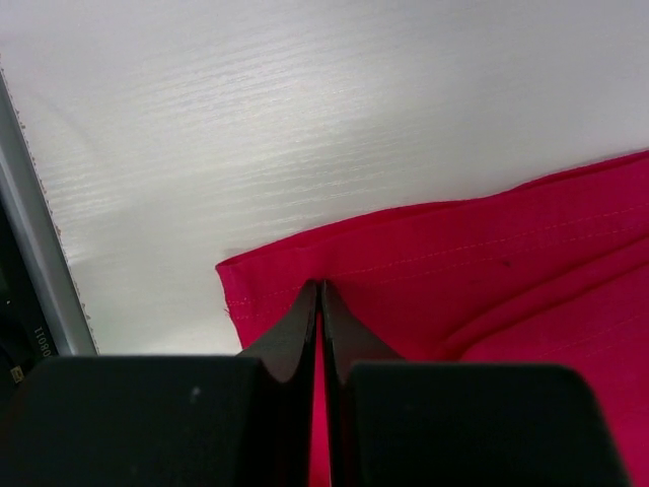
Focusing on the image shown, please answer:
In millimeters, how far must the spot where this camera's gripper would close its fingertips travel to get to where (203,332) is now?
54

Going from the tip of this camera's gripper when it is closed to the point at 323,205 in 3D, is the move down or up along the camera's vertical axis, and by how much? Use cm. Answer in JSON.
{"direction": "up", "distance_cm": 3.3}

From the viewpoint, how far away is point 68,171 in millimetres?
163

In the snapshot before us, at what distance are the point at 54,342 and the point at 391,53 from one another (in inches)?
7.64

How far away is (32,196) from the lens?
0.167 meters

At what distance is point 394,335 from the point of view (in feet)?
0.474

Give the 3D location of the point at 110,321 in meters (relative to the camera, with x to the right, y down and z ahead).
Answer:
(-0.096, 0.033, 0.175)

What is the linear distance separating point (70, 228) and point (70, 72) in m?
0.063

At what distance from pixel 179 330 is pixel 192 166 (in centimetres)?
6.9

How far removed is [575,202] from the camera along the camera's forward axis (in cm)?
12.5

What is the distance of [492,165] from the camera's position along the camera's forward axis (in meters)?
0.130

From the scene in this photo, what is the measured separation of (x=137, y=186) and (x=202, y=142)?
34 millimetres

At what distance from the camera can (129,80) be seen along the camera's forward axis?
0.488 ft

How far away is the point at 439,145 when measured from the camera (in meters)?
0.132

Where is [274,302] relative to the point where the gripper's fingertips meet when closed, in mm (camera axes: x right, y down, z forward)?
(-16, 4, 2)

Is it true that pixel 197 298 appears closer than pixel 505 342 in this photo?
No

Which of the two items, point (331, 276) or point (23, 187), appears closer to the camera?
point (331, 276)

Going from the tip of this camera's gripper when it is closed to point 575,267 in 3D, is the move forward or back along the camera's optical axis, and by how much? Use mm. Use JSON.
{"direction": "back", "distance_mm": 20}

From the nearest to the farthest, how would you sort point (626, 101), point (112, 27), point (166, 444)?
point (166, 444)
point (626, 101)
point (112, 27)

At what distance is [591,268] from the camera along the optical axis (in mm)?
127

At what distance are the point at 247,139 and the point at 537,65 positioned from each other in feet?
0.321

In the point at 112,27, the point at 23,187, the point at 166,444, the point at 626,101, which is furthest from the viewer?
the point at 23,187

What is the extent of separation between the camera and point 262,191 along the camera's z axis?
0.485 feet

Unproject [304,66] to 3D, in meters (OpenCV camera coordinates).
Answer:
(-0.007, -0.061, 0.135)

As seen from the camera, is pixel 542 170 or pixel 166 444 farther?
pixel 542 170

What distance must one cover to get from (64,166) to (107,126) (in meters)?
0.028

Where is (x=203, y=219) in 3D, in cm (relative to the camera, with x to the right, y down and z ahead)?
(-4.8, -1.0, 15.5)
